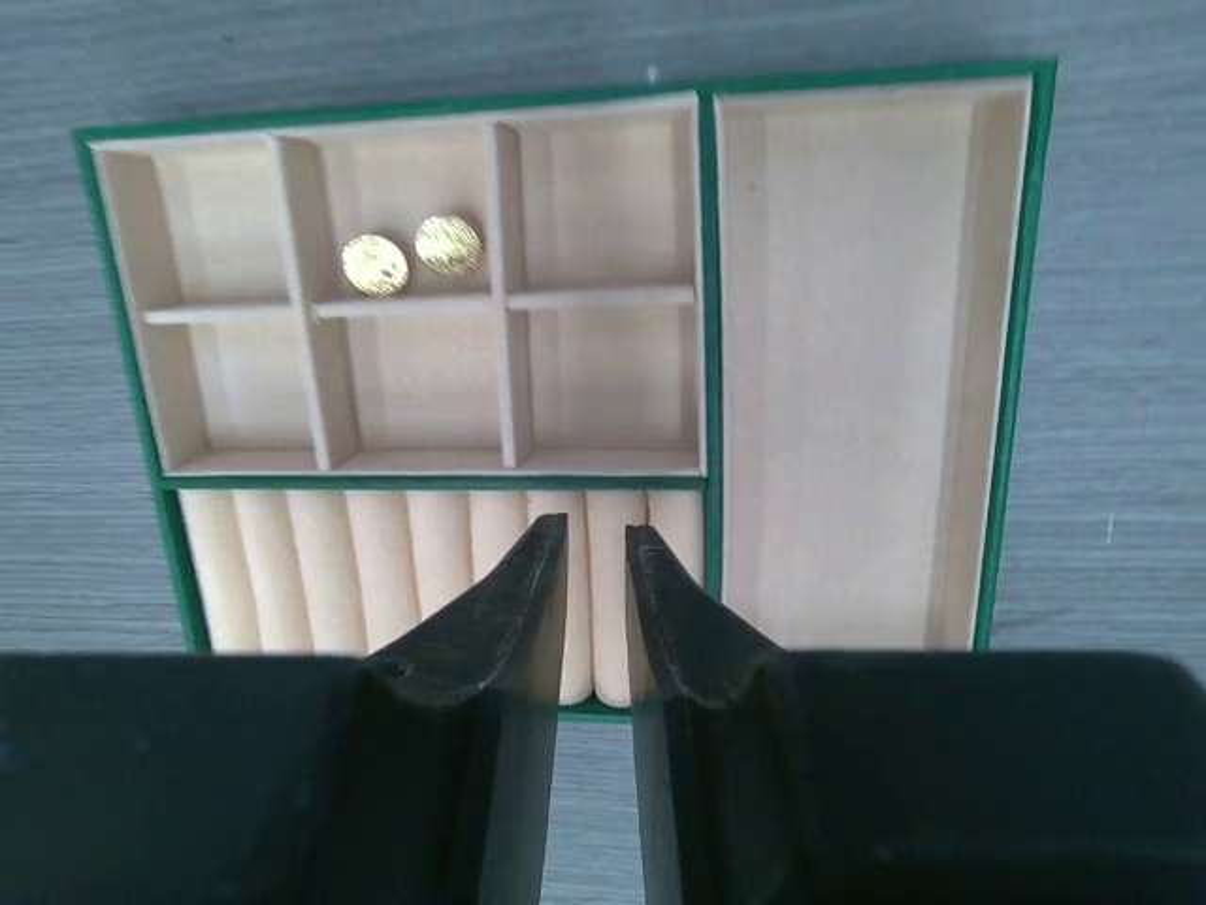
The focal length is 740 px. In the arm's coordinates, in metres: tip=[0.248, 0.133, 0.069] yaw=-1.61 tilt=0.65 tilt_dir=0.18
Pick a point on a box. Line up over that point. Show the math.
Box: at (735, 330)
Spot straight below the gripper: (614, 496)
Gap right in the picture ≈ 0.027 m
Gap up in the picture ≈ 0.039 m
Picture right, in the arm's axes = (cos(yaw), sin(yaw)) = (cos(-1.61), sin(-1.61)) = (-0.039, -0.999)
Picture up, in the arm's axes = (-sin(yaw), cos(yaw)) = (0.999, -0.039)
Move = gap right × picture right + gap up × picture up = 0.027 × (-0.039, -0.999) + 0.039 × (0.999, -0.039) = (0.038, -0.028) m
Target = tip + move = (0.248, 0.133) + (0.038, -0.028) = (0.286, 0.105) m
Length of the move = √(0.038² + (-0.028)²) = 0.047 m
Lined up before moving (within 0.02 m)? 0.047 ≥ 0.02, so no
